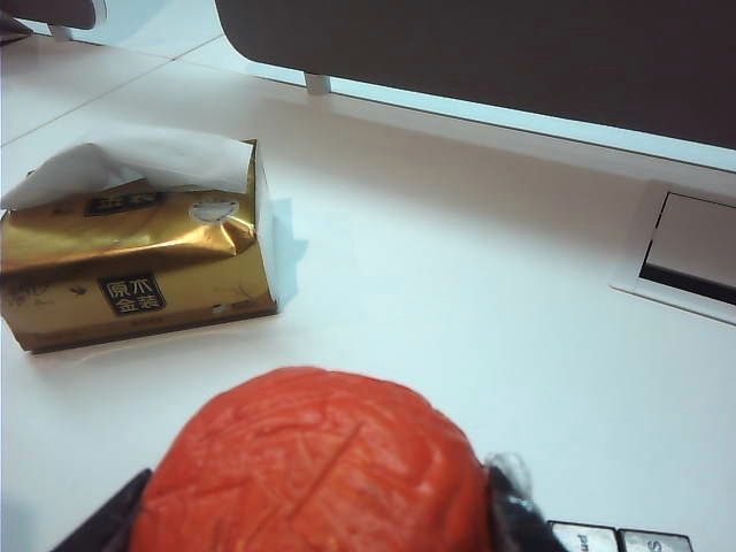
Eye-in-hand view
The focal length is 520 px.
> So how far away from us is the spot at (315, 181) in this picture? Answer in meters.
I'd estimate 0.391 m.
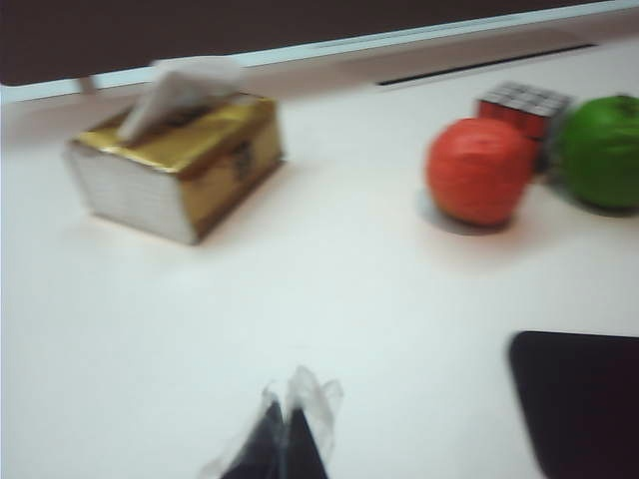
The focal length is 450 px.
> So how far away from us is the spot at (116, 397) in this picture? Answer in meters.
I'd estimate 0.225 m.
